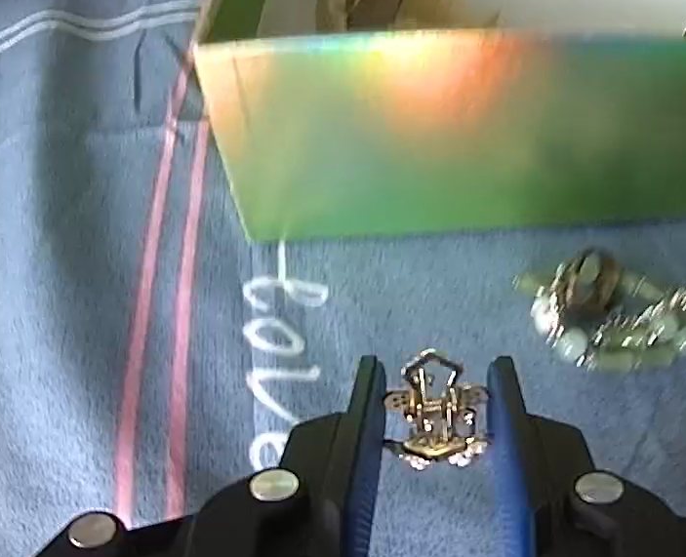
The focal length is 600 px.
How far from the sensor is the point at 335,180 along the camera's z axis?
0.164 meters

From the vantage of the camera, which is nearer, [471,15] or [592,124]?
[592,124]

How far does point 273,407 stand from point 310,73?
0.086 meters

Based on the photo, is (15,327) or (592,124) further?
(15,327)

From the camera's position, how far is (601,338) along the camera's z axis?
15.5 cm

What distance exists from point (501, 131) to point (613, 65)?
3.4 cm

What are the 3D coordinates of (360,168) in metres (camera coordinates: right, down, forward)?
(0.005, -0.030, 0.159)

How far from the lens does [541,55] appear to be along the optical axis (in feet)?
0.416

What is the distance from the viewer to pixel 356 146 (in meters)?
0.153

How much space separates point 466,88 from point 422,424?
0.078m

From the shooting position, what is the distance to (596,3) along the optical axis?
0.257 m

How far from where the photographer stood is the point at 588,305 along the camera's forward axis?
159 mm

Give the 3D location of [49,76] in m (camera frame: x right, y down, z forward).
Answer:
(-0.146, -0.093, 0.256)

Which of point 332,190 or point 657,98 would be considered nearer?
point 657,98

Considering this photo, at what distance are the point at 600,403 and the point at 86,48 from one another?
0.920 feet

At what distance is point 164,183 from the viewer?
8.32 inches

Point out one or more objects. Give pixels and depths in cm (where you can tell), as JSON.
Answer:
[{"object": "jade-coloured bracelet", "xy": [614, 320]}, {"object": "little gold ornament", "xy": [435, 419], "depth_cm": 12.1}, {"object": "green box", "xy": [589, 130], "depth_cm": 14.5}]

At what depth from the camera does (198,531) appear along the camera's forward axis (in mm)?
71
